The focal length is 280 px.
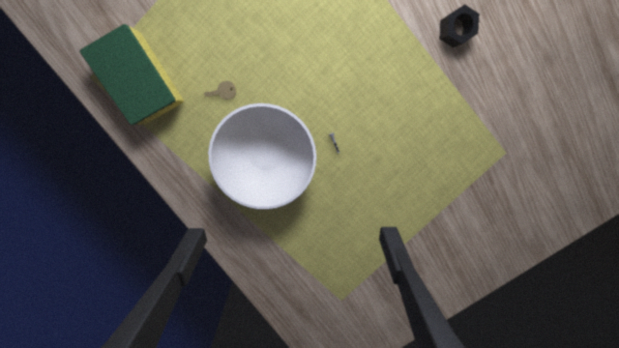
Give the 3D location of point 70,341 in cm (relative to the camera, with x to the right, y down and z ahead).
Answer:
(-43.8, 30.7, 50.9)

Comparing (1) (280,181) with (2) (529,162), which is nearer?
(1) (280,181)

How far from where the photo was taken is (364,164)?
384mm

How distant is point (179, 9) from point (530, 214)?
558 millimetres

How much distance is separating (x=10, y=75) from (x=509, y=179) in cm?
118.1

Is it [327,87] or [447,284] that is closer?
[327,87]

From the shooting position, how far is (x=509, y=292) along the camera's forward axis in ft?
4.616

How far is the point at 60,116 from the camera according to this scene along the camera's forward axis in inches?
32.42

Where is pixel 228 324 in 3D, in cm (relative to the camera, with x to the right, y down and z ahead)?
(-38.4, 71.5, 132.1)

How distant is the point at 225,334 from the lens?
4.371 ft

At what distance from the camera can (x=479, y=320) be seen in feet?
4.688

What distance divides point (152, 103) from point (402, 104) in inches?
12.14

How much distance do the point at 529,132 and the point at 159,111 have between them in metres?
0.493

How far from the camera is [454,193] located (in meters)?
0.403

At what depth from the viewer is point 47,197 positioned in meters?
0.637

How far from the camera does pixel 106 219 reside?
748 millimetres

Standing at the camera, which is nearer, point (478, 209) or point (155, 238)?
point (478, 209)

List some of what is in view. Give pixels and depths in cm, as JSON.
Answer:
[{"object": "bowl", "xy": [262, 156], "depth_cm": 36.7}, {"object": "sponge", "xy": [132, 74], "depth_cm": 30.8}, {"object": "key", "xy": [223, 90], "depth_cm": 34.7}, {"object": "nut", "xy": [466, 21], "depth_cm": 34.7}, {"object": "bolt", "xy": [334, 141], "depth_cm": 36.8}]
